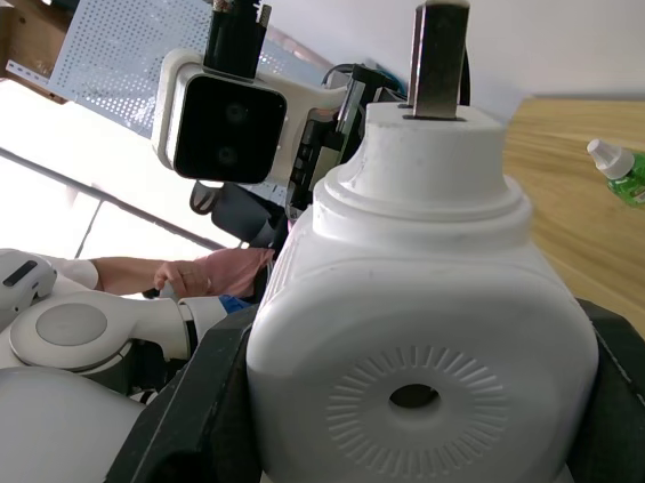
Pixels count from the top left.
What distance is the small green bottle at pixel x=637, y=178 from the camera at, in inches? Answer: 17.0 inches
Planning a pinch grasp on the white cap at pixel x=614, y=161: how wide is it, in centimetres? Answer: 2.9 centimetres
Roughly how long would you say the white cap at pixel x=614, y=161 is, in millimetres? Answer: 44 millimetres
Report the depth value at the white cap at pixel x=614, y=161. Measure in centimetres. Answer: 42.5 centimetres
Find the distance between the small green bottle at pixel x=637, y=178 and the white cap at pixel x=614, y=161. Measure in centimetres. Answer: 3.2 centimetres
